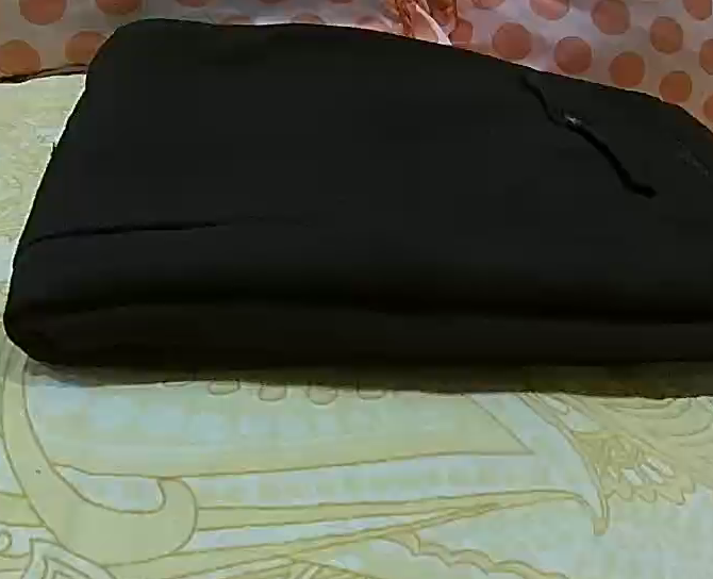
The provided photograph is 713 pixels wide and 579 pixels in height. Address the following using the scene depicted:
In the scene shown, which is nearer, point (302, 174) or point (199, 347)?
point (199, 347)

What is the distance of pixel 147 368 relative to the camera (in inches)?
6.24

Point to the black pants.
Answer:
[417,220]

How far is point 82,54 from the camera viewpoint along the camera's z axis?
1.182ft

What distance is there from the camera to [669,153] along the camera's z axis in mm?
318

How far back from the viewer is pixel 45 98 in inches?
12.84

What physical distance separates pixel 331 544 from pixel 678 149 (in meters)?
0.304

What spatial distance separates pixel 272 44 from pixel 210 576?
0.262 meters

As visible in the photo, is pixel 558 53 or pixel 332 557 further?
pixel 558 53

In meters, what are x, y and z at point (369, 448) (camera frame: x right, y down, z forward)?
(0.004, 0.037, 0.150)

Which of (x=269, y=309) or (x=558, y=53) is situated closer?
(x=269, y=309)

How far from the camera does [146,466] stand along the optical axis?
0.133m

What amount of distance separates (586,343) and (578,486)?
0.043 meters

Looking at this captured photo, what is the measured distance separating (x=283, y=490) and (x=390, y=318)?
51mm

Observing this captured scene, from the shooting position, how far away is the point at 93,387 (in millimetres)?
150

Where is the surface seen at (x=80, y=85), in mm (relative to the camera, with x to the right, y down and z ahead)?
(-150, -125, 345)

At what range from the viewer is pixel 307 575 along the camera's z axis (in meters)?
0.119

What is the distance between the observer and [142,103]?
0.239m

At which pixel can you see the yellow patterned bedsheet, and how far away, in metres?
[77, 518], 0.118 metres
